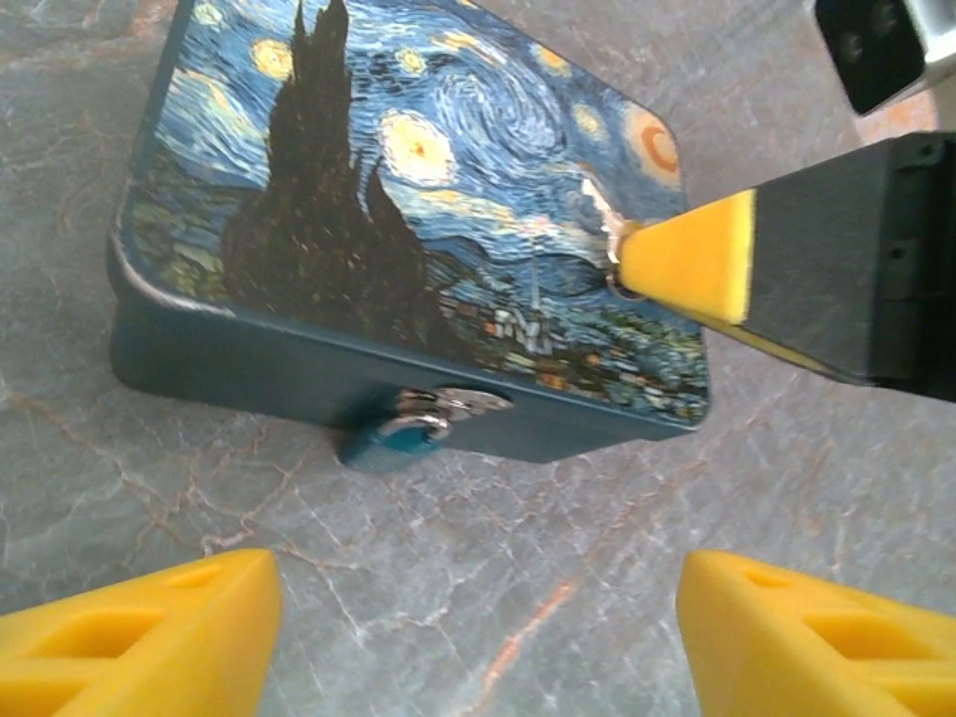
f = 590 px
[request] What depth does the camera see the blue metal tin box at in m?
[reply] around 0.135 m
